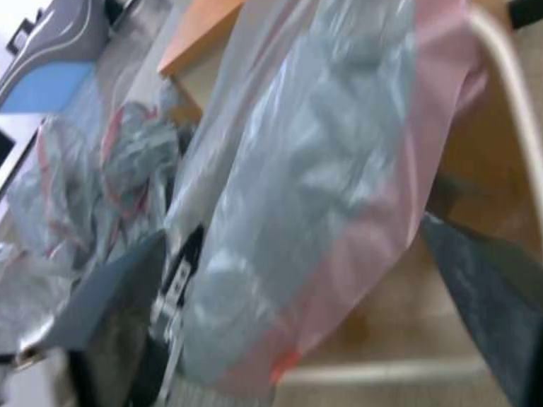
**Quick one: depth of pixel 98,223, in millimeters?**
988 mm

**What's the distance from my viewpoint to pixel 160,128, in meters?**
1.031 m

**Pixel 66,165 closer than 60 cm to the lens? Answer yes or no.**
no

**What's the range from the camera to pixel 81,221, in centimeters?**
100.5 cm

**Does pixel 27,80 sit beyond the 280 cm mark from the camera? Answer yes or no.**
yes

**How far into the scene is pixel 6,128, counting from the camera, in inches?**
209.4 in

